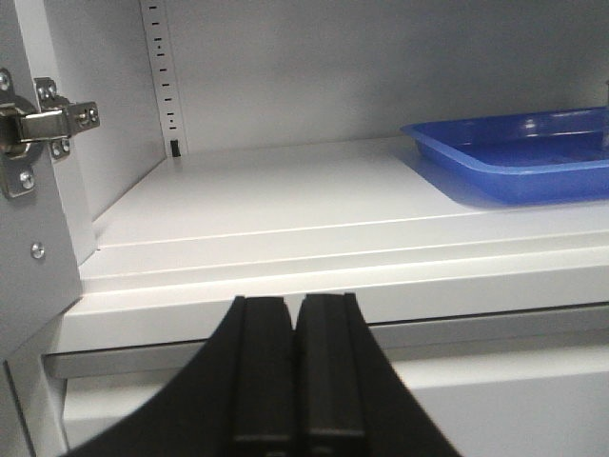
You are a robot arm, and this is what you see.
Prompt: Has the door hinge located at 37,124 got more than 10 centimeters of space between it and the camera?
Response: Yes

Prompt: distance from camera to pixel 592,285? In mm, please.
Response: Approx. 272 millimeters

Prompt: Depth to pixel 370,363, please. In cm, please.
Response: Approx. 8.8 centimeters

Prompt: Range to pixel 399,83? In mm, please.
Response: Approx. 674 millimeters

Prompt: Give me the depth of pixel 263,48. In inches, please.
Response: Approx. 25.6 inches

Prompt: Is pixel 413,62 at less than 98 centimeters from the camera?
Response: Yes

